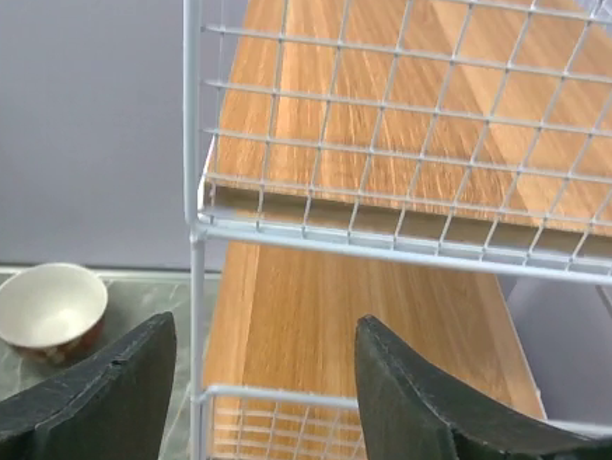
Looking through the camera, the spot at (139, 35) is about 51.4 centimetres away.
The spot at (317, 56) has a depth from the camera of 24.3 centimetres.
The spot at (7, 264) and the spot at (221, 153) differ in depth, and the closer of them is the spot at (221, 153).
In camera coordinates, the spot at (420, 327) has a depth of 34.2 centimetres.
The range from the camera to the spot at (237, 414) is 27.6 centimetres.
The spot at (259, 320) lies at roughly 32.7 centimetres from the camera.
